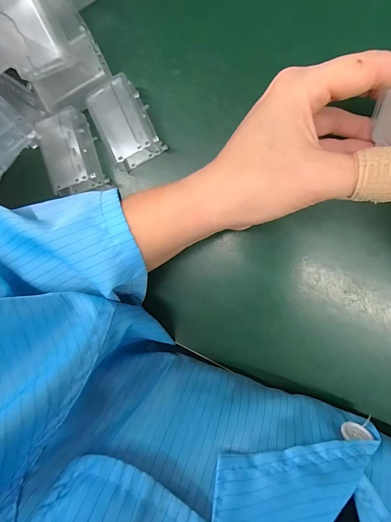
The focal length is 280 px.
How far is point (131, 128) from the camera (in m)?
0.202
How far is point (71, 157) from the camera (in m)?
0.210
